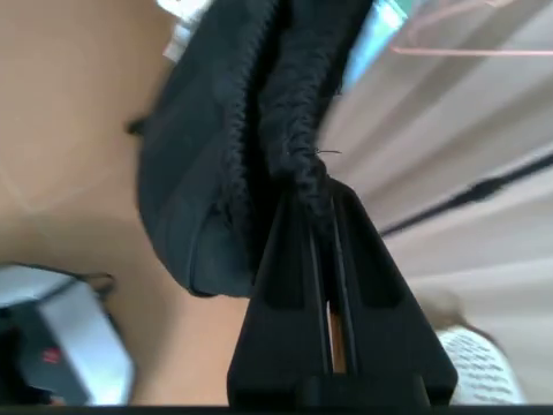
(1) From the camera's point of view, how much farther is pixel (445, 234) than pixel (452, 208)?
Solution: 16.4 inches
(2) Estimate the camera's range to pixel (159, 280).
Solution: 46.5 inches
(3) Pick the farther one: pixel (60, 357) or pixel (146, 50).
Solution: Pixel (146, 50)
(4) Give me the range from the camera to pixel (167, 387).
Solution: 43.3 inches
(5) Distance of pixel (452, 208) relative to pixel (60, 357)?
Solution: 34.3 inches
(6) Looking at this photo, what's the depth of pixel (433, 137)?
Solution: 34.7 inches
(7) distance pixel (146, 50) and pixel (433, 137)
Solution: 43.1 inches
